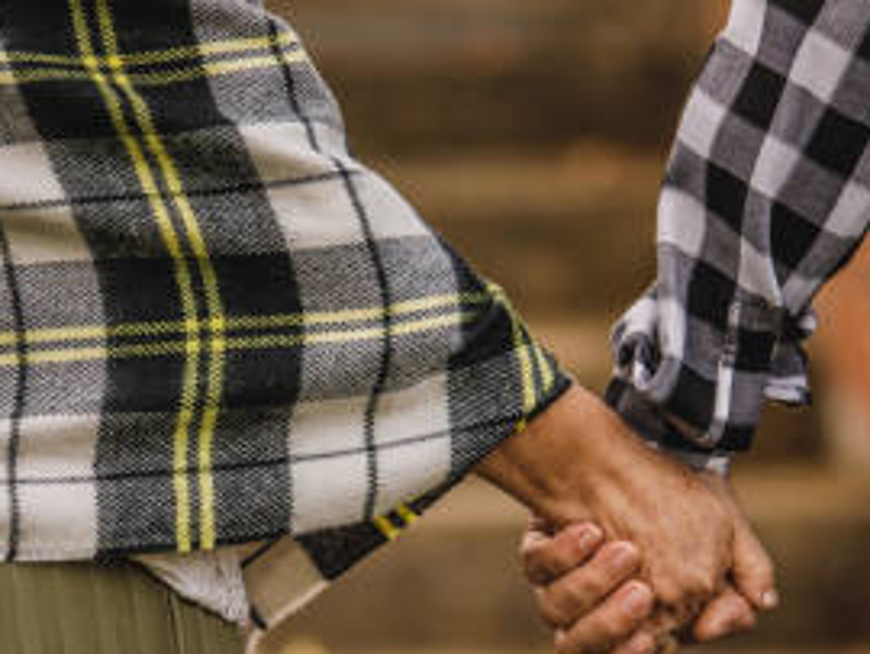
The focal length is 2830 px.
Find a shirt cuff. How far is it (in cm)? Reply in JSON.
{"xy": [707, 375], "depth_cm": 140.0}
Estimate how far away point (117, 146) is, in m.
1.173
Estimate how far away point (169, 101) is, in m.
1.171
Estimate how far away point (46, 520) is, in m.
1.168
